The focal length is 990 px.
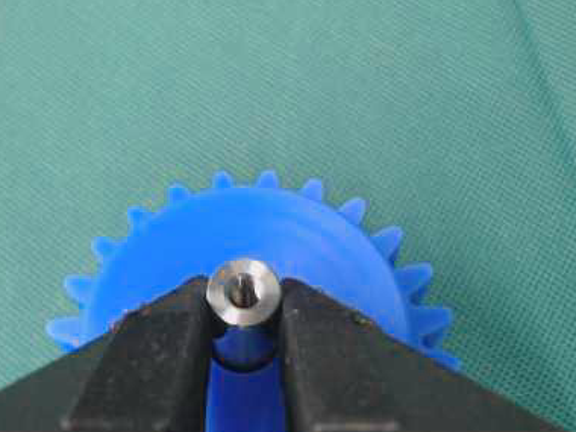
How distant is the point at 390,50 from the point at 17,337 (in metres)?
0.11

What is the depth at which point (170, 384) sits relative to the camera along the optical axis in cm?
10.7

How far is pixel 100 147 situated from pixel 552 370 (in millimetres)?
116

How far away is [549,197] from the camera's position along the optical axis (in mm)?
232

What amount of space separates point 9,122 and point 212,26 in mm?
56

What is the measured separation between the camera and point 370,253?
180mm

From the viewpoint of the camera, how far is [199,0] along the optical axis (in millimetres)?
255

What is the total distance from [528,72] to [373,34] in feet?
0.13

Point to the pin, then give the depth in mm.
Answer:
(244, 290), 141 mm

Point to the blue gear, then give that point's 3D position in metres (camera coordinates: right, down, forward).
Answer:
(325, 253), at (0.007, 0.007, 0.180)

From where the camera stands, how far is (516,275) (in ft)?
0.73

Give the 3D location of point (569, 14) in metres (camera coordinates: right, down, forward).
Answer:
(0.070, -0.050, 0.253)

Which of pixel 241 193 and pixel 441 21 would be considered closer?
pixel 241 193

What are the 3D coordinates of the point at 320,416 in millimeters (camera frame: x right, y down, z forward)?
(3, 21, 103)

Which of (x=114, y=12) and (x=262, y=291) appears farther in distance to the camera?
(x=114, y=12)

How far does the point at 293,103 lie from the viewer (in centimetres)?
24.2

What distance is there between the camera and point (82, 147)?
0.777 feet

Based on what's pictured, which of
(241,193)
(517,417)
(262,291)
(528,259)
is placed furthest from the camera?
(528,259)

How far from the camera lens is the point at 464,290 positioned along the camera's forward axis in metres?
0.22
